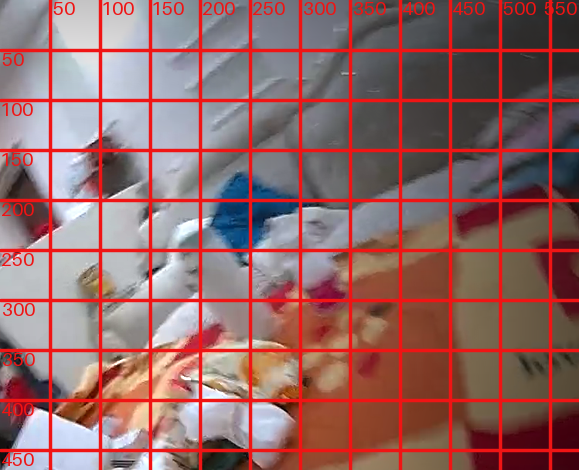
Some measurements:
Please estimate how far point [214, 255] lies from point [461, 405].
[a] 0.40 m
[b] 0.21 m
[a] 0.40 m
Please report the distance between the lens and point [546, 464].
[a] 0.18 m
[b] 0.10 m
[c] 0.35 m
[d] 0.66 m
[a] 0.18 m
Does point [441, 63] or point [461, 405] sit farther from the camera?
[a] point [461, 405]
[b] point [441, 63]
[b] point [441, 63]
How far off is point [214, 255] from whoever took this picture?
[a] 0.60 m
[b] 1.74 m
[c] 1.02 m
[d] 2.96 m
[a] 0.60 m
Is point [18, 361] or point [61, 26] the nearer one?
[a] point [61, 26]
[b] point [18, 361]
[b] point [18, 361]
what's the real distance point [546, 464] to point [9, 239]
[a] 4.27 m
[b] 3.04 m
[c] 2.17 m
[a] 4.27 m
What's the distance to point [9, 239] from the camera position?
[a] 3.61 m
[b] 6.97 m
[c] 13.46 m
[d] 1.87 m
[a] 3.61 m
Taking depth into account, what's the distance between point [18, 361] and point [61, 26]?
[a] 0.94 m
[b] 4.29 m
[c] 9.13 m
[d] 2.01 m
[d] 2.01 m
